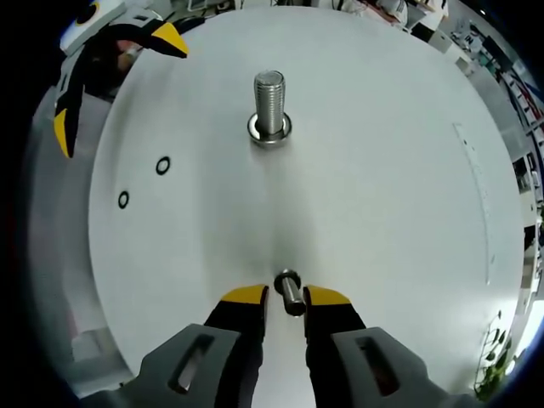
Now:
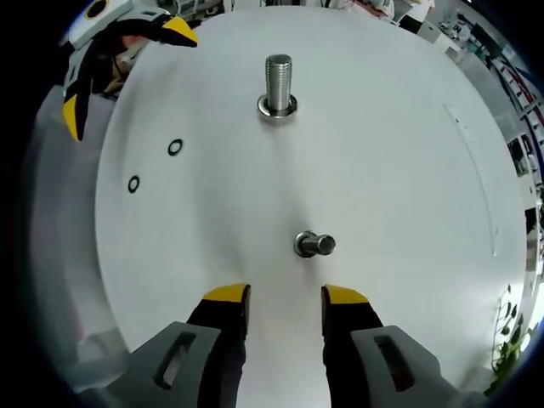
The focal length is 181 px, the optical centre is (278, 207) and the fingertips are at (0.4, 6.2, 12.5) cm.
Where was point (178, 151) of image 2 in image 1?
[165, 170]
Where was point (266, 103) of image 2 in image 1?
[257, 125]
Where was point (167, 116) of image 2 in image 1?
[158, 128]
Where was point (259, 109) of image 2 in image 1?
[250, 131]
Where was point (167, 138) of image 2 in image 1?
[155, 155]
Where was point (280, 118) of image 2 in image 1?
[272, 143]
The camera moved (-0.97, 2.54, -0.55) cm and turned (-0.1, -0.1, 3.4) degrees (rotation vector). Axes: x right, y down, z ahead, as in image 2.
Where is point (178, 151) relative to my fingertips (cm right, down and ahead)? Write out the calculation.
In image 1: (165, 170)
Lens distortion: too large to triangulate
Estimated depth ≈ 14.9 cm
Right of the camera ≈ -9.7 cm
Down from the camera ≈ -5.4 cm
From the fingertips = (right, down, depth) - fingertips = (-9.7, -5.4, 14.9) - (0.4, 6.2, 12.5) = (-10.1, -11.6, 2.4) cm
Would closing now pinch that exact spot? no
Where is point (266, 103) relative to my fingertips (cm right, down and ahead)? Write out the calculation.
In image 1: (257, 125)
Lens distortion: too large to triangulate
Estimated depth ≈ 14.1 cm
Right of the camera ≈ -1.0 cm
Down from the camera ≈ -9.3 cm
From the fingertips = (right, down, depth) - fingertips = (-1.0, -9.3, 14.1) - (0.4, 6.2, 12.5) = (-1.4, -15.5, 1.6) cm
Would closing now pinch that exact spot? no
